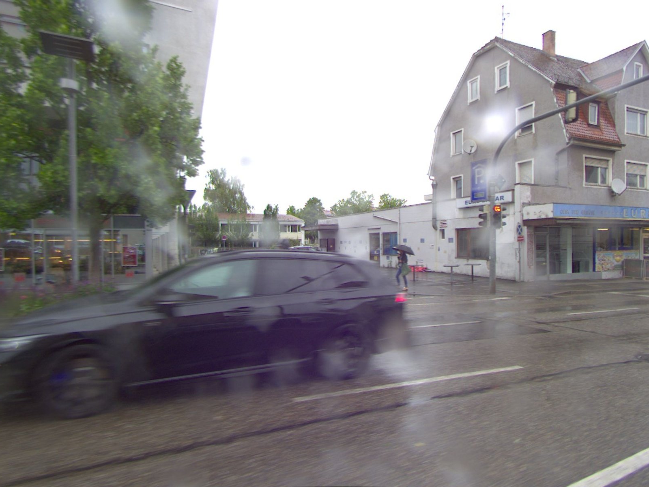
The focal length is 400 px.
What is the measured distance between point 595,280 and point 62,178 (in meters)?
20.6

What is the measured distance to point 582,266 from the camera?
19815mm

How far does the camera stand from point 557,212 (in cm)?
1654

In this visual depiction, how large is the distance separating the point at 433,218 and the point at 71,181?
17874mm

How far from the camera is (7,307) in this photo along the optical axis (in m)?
8.86

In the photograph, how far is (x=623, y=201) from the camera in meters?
20.8

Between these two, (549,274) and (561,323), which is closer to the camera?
(561,323)

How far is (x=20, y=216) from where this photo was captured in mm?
12101

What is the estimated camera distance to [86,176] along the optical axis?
12.3 meters

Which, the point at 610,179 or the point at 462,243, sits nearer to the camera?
the point at 610,179

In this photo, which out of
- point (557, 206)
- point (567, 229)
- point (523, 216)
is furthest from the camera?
point (567, 229)

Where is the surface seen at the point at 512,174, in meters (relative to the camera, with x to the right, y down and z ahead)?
(10.42, -3.68, 21.69)

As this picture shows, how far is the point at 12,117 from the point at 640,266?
26246 mm

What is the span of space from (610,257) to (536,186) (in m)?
6.34

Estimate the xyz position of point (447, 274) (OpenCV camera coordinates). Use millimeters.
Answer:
(6987, 1678, 22359)

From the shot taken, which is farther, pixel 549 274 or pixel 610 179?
pixel 610 179

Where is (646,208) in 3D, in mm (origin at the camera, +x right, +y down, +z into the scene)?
(15890, -1667, 18989)

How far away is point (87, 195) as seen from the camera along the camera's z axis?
13.3 meters

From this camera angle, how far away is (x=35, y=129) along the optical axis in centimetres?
1247

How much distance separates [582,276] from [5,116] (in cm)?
2284

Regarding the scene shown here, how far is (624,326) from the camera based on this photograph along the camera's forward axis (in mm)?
7823

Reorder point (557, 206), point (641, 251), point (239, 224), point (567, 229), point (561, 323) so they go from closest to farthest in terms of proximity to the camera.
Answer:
1. point (561, 323)
2. point (557, 206)
3. point (567, 229)
4. point (641, 251)
5. point (239, 224)

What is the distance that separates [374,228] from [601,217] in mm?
15194
